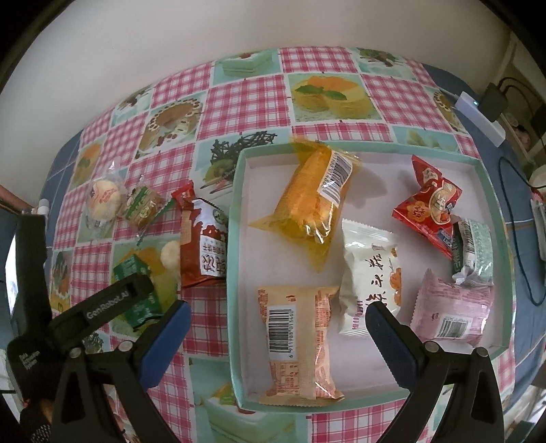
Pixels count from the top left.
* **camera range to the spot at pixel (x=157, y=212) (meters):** 0.203
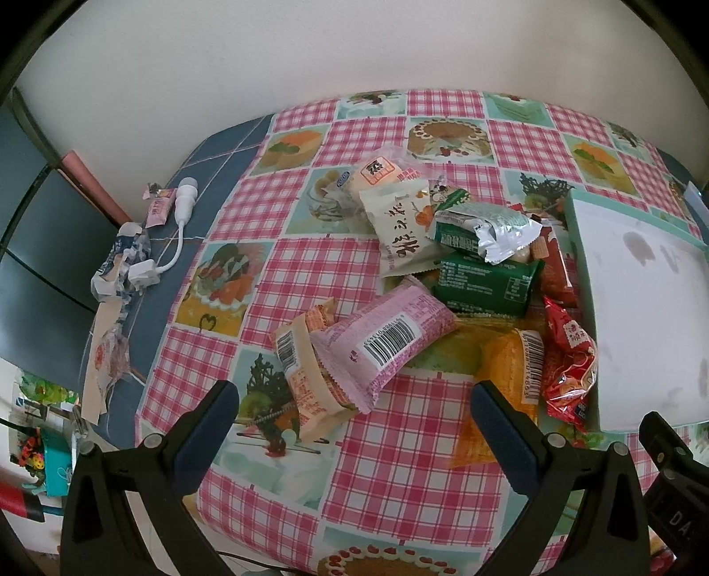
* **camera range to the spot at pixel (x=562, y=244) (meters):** 0.202
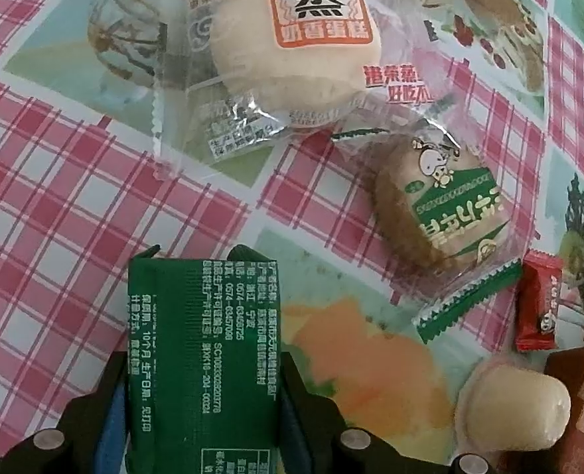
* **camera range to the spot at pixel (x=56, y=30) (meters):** 0.131
